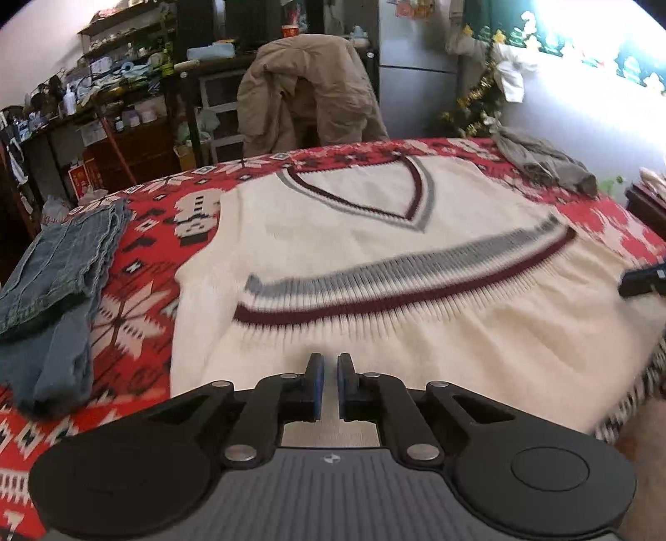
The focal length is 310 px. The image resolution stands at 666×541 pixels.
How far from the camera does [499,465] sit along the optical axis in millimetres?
50

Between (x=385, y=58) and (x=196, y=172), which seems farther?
(x=385, y=58)

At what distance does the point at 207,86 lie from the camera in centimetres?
138.1

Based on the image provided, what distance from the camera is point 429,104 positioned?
1.44 metres

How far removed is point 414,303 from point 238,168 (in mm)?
374

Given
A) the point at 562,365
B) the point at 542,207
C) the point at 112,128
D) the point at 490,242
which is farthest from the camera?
the point at 112,128

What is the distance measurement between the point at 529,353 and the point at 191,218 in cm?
35.2

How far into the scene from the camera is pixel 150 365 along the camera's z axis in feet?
0.58

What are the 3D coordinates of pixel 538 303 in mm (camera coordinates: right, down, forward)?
(154, 10, 196)

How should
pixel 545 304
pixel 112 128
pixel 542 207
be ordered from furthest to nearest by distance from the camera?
pixel 112 128, pixel 542 207, pixel 545 304

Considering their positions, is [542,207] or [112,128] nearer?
[542,207]

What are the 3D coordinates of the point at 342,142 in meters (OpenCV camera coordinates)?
(0.036, -0.539, 1.038)

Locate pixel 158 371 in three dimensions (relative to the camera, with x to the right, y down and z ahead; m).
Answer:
(-0.113, 0.053, 0.173)

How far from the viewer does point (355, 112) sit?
935 millimetres

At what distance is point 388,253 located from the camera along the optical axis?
246mm

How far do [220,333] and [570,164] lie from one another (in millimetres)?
587

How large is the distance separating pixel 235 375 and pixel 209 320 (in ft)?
0.15

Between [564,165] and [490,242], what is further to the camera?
[564,165]

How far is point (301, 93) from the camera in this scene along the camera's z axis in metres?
0.94

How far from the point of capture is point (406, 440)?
0.212 feet

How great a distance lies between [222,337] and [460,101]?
1666 millimetres

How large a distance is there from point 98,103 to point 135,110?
0.23m

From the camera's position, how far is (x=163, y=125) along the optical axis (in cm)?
126.5
